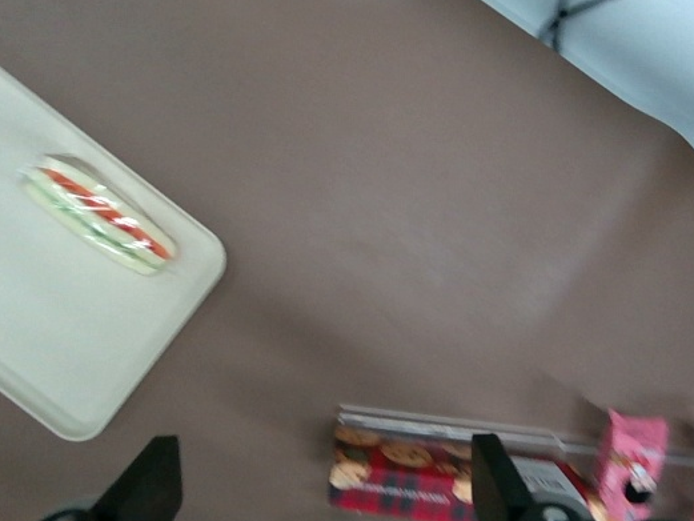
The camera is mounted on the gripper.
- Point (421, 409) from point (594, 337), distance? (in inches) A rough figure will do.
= 8
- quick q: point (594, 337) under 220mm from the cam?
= No
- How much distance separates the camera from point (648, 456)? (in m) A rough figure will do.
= 0.47
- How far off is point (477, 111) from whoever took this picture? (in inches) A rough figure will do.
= 21
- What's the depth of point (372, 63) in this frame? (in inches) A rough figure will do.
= 21
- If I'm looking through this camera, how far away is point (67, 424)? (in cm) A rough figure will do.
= 55
